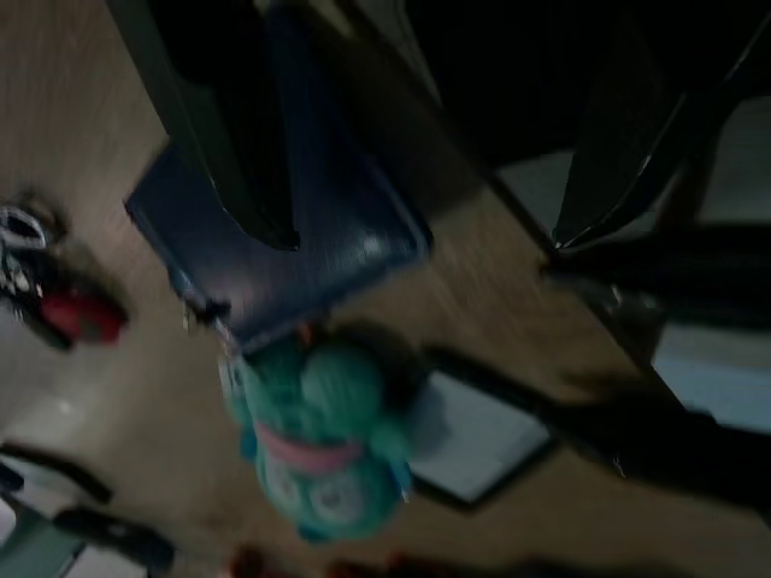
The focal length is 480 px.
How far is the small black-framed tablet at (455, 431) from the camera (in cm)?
21.0
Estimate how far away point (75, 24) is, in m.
0.14
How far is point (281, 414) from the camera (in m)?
0.20
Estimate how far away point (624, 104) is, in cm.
7.7
